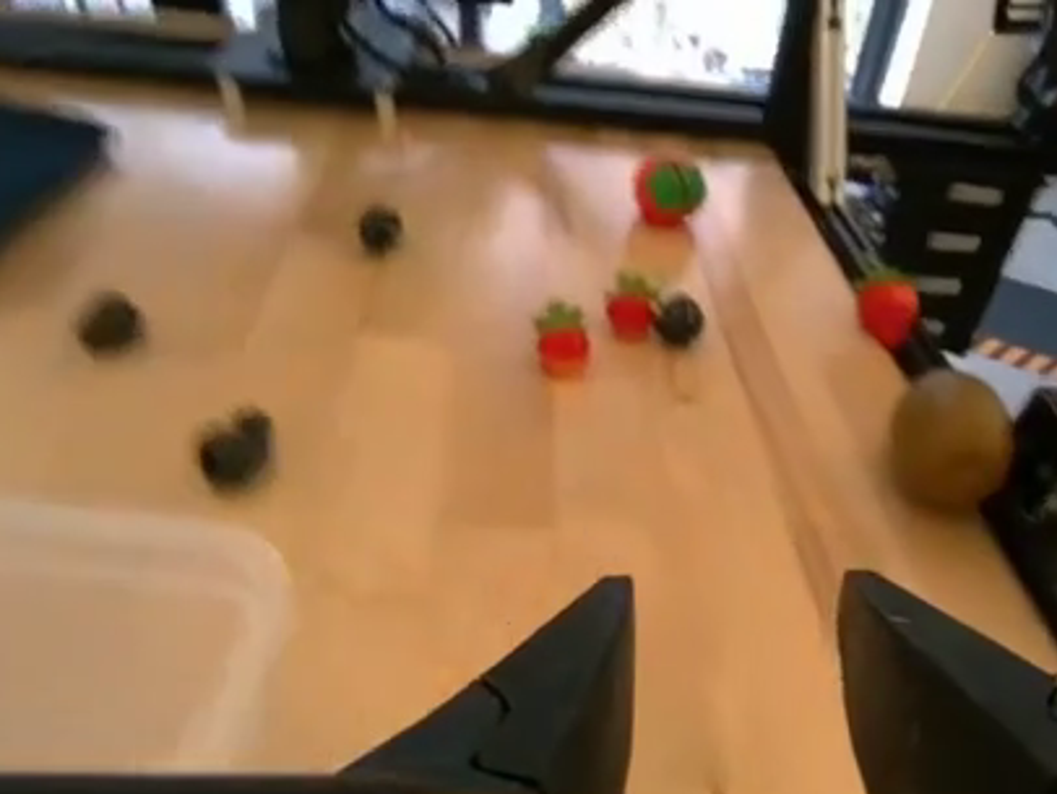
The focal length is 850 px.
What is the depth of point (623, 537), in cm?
34.5
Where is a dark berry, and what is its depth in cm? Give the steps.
Position in the image: (110, 324)
Opposite edges: (88, 348), (132, 304)
Size in the image = √((132 − 88)² + (348 − 304)²) = 62 px
True size ≈ 2.8 cm
Depth = focal length × true size / size in the image = 850 × 2.8 / 62 = 38.4 cm
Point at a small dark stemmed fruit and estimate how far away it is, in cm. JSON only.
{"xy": [378, 225], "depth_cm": 48.3}
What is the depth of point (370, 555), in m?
0.32
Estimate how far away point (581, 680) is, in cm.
7.6
